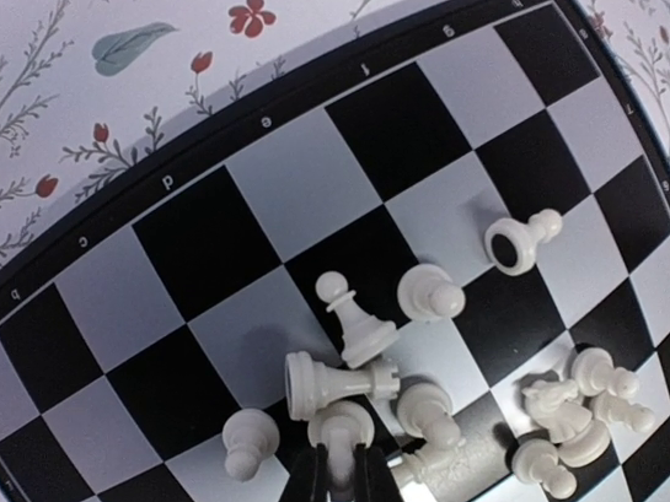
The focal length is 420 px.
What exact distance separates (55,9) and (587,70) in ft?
0.662

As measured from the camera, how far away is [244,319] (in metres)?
0.110

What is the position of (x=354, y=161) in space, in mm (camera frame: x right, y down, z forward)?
(5, -24, 112)

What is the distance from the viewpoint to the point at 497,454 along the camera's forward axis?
11.4 cm

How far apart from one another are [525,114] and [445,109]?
0.088ft

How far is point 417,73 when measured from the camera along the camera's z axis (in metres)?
0.114

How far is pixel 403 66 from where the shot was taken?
0.373 ft

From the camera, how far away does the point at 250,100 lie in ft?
0.365

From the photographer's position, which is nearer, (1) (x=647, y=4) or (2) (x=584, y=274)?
(2) (x=584, y=274)

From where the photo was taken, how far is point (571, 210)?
0.117 m

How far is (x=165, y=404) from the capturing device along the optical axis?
10.8 centimetres

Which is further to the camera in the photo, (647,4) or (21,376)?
(647,4)

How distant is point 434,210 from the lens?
0.114 meters

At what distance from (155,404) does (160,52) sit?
11.4 cm

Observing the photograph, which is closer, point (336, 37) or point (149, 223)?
point (149, 223)

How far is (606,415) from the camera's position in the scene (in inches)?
4.28

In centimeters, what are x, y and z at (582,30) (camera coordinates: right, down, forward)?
(8.9, -8.0, 11.9)

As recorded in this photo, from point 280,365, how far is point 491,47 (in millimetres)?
115

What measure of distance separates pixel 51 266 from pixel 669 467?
240mm

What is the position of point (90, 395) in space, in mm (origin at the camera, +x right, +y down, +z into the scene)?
(-74, 44, 107)

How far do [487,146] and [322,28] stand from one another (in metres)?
0.068
